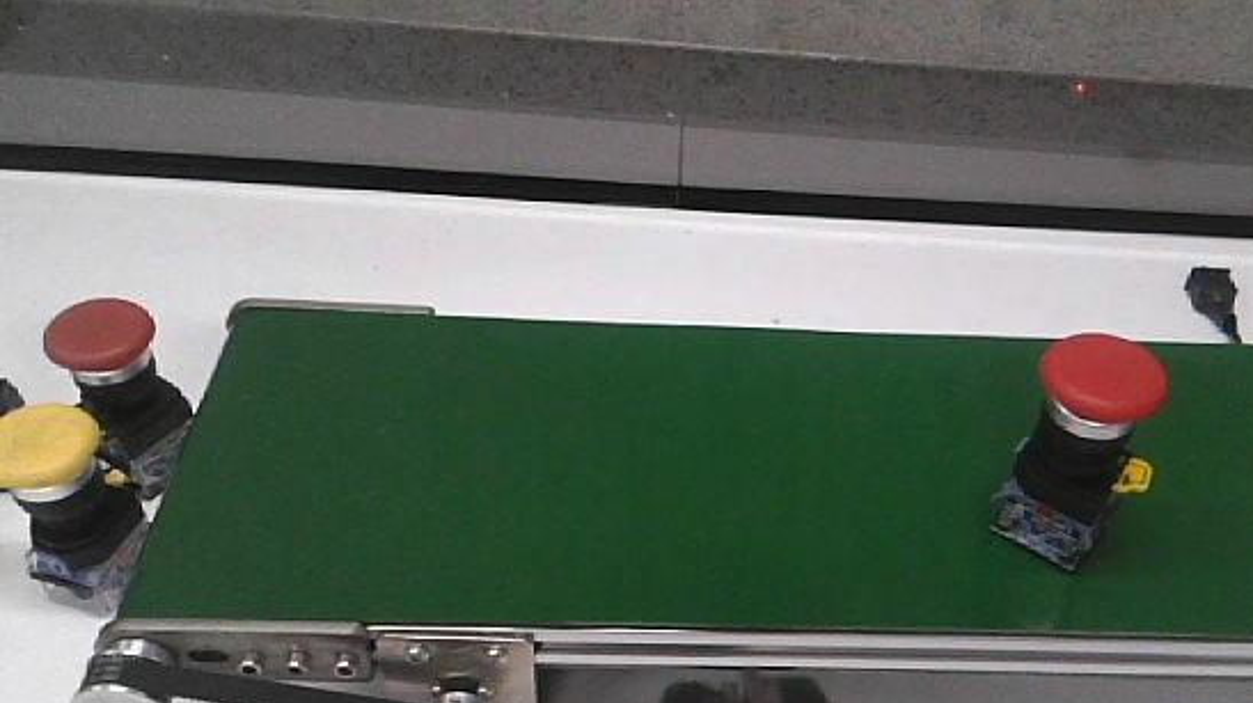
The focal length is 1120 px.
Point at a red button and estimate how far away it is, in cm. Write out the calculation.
Position in the image: (1102, 376)
Opposite edges: (1041, 377), (1167, 377)
Size in pixels = 1167 - 1041 = 126 px
Real size ~ 3.8 cm
Distance from the camera = focal length * real size / size in pixels = 1120 * 3.8 / 126 = 33.8 cm
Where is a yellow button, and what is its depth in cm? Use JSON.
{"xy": [49, 438], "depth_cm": 38.3}
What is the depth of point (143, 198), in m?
0.59
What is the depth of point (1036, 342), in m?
0.47
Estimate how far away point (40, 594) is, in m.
0.43
